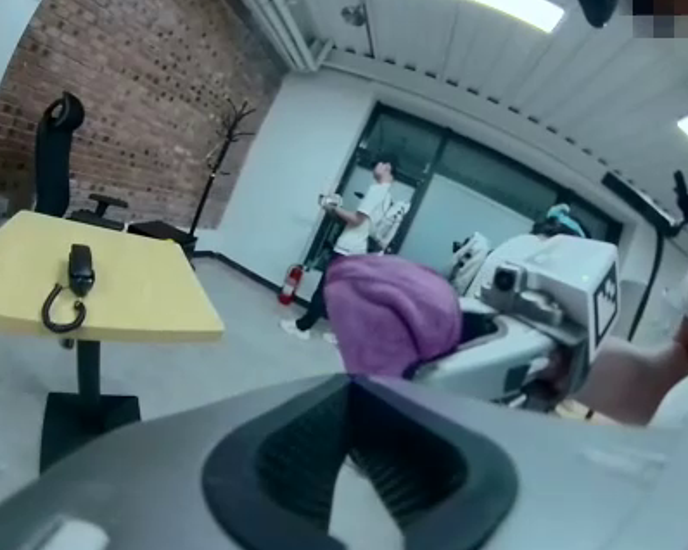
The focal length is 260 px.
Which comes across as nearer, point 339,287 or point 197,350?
point 339,287

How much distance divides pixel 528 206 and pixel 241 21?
3558mm

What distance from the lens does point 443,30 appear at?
147.9 cm

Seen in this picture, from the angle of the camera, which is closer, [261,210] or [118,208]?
[118,208]

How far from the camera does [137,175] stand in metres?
1.61

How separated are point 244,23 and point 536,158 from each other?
3.20m

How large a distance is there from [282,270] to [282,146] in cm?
143.2

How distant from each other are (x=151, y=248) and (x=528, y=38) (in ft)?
8.37

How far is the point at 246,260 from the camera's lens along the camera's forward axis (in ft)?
9.78

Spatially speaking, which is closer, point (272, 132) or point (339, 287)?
point (339, 287)

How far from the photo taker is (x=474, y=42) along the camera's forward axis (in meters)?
1.46

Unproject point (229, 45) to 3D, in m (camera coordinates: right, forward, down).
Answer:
(-1.012, 1.645, -1.961)

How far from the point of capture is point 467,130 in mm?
2443

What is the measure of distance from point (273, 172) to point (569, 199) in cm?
359.1

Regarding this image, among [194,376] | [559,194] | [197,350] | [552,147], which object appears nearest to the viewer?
[194,376]

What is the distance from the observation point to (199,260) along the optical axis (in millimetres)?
2756

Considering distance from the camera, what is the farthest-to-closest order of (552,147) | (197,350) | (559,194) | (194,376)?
(559,194) > (552,147) > (197,350) > (194,376)

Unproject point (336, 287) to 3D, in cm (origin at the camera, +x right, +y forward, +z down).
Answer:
(-0.5, 16.7, 0.8)

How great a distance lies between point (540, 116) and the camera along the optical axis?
1.93 metres

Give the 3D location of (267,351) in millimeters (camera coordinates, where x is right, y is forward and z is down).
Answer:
(-572, 1884, 582)

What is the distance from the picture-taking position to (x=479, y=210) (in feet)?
8.87

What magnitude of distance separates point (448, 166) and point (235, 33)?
256.5 cm

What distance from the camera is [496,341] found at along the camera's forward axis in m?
0.15
